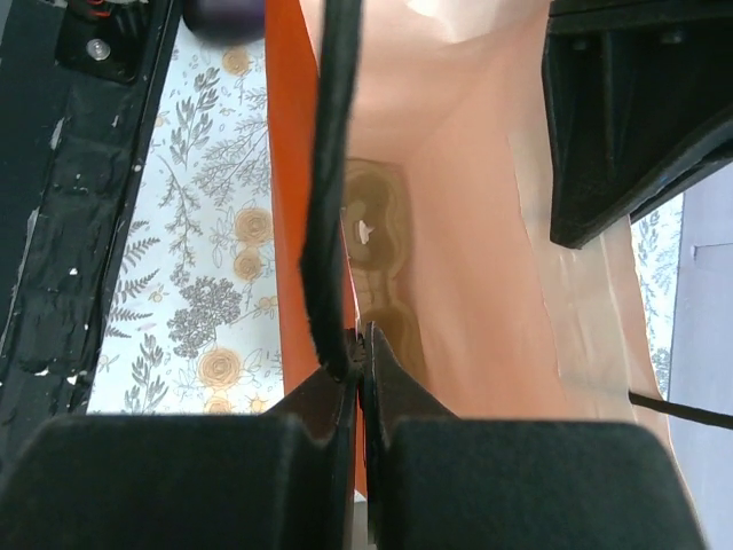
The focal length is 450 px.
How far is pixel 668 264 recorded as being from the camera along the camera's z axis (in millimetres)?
639

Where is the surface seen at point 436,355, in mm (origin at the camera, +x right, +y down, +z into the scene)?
(50, 54, 319)

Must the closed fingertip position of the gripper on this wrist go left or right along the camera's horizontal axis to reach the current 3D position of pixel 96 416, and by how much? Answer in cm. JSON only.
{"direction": "left", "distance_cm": 2.0}

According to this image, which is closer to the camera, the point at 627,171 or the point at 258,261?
the point at 627,171

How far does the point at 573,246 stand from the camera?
0.177 meters

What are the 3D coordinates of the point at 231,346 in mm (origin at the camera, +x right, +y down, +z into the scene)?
(-135, 67, 450)

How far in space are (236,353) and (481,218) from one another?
29.5cm

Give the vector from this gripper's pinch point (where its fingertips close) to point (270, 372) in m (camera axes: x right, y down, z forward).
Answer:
(-0.097, 0.076, 0.311)

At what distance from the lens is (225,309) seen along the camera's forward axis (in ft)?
1.477

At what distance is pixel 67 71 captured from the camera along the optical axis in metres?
0.421

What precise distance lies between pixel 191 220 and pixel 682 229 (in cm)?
66.9

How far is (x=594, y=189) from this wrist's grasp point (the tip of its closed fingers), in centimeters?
9.7

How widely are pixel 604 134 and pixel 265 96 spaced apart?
0.403 m

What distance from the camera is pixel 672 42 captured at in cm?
12.8

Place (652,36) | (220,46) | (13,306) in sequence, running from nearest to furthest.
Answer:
1. (652,36)
2. (13,306)
3. (220,46)

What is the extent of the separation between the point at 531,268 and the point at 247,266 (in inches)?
12.31

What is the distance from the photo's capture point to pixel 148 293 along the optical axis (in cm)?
43.0

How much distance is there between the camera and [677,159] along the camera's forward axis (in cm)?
13.1

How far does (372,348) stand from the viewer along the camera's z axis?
0.122 m

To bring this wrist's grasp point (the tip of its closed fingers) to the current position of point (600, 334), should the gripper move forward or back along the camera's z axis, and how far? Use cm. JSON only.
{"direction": "forward", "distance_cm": 4.0}

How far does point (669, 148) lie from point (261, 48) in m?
0.451

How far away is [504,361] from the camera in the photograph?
24.9 centimetres

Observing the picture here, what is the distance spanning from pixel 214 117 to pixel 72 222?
0.170 metres

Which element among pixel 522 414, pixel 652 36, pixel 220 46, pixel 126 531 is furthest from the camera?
pixel 220 46

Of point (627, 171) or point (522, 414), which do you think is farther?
point (522, 414)

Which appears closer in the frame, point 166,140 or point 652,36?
point 652,36

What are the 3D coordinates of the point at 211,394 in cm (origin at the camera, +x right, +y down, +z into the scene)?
(-15.3, 11.3, 44.1)
